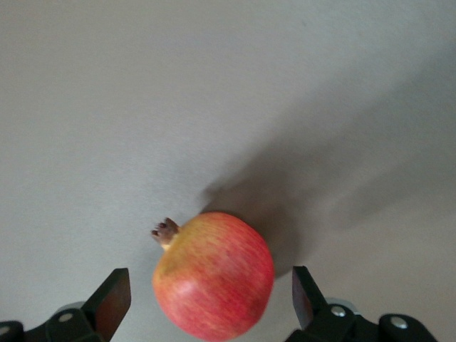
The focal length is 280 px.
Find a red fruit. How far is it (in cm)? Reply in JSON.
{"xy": [212, 279], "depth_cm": 14.7}
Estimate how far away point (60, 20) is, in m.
0.195
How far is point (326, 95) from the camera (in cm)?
16.7
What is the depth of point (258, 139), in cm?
18.4
